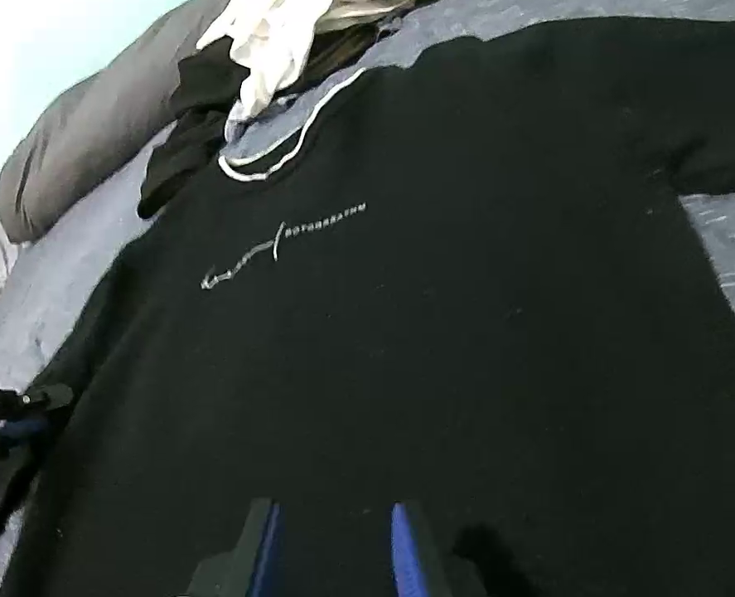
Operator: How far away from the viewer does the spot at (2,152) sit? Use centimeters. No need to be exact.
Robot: 115 cm
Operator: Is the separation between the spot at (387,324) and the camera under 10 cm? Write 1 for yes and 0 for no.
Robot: 0
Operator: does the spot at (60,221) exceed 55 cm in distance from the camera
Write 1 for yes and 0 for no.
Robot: 1
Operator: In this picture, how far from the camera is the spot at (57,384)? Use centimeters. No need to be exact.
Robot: 33 cm
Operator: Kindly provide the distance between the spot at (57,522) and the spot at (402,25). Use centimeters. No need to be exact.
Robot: 55 cm
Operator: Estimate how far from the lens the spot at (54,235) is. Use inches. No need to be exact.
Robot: 36 in
